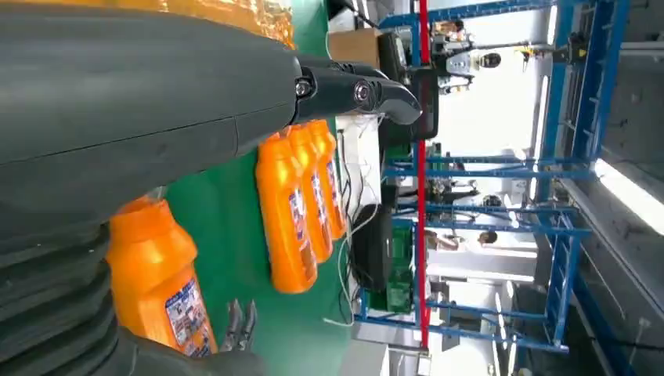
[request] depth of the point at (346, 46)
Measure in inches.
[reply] 32.4
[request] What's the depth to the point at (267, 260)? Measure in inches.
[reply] 22.8
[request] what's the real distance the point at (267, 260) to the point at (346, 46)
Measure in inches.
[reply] 21.7
